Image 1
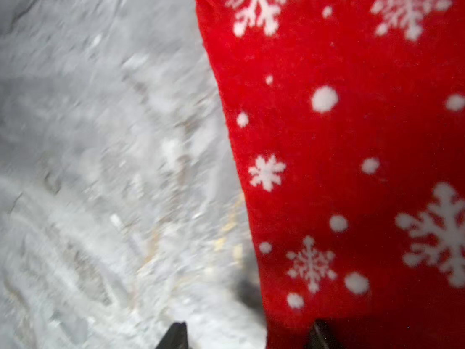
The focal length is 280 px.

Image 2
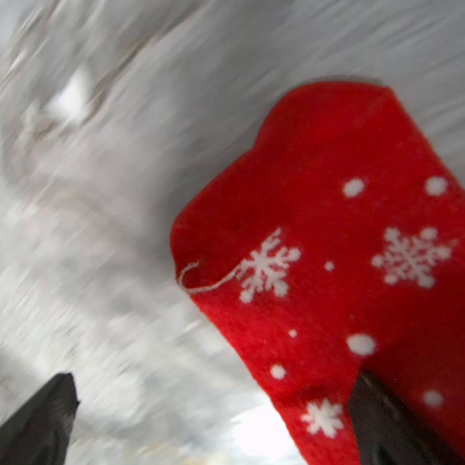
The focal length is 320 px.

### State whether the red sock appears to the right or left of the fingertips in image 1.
right

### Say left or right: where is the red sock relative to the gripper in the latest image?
right

